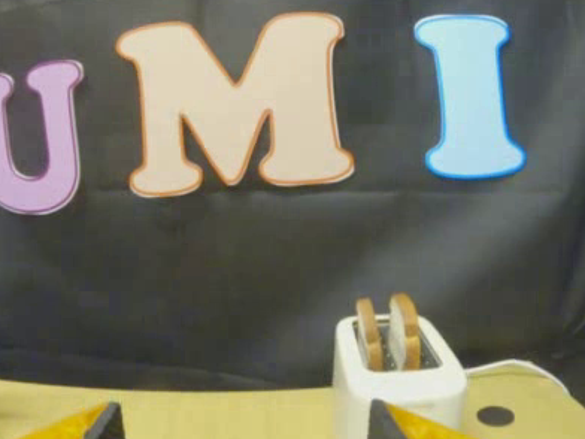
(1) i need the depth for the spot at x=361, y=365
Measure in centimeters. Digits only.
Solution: 48.5
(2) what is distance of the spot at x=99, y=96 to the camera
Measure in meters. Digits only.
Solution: 0.747
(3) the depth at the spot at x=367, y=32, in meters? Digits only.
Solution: 0.744
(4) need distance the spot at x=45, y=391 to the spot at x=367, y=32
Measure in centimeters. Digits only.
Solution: 84.6
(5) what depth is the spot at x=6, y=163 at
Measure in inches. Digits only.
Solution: 29.9
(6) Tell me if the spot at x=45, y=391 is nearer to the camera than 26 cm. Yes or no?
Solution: No
